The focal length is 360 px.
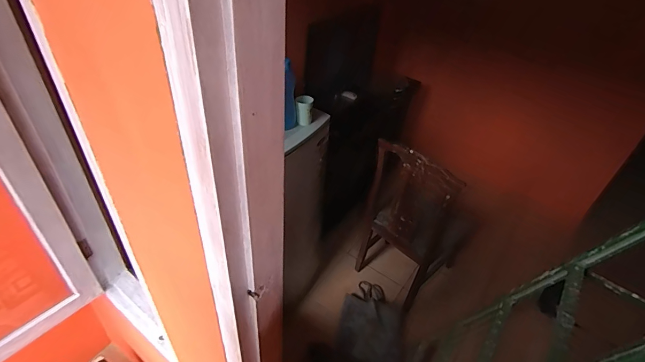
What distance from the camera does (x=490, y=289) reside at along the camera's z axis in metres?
2.358

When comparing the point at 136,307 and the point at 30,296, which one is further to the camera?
the point at 30,296

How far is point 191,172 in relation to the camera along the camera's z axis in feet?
1.233

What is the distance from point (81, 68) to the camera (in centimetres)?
47.8

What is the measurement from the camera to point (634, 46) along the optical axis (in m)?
2.097

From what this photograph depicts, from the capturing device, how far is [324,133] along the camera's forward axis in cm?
144.1

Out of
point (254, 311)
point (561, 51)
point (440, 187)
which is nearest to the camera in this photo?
point (254, 311)

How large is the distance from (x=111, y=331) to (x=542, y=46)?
3102 millimetres

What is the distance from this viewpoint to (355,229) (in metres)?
2.101

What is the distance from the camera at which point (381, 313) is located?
1868mm

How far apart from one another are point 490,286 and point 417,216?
1082 millimetres

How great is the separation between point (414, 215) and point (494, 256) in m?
1.110

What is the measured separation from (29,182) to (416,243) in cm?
148.4

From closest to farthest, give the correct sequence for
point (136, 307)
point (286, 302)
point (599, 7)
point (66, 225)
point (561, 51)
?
point (66, 225)
point (136, 307)
point (286, 302)
point (599, 7)
point (561, 51)

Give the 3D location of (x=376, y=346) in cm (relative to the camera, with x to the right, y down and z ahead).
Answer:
(26.1, 80.7, 175.0)

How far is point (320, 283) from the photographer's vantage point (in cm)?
209.8

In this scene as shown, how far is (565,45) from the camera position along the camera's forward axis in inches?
92.41

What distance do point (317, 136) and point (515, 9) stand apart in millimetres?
1930

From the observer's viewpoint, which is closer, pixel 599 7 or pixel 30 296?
pixel 30 296

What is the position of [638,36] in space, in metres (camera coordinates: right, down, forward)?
(1.812, -0.830, 2.068)

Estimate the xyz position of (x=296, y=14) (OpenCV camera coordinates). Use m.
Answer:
(-0.117, -0.741, 1.597)

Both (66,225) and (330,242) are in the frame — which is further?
(330,242)

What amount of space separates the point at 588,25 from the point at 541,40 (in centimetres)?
25.8
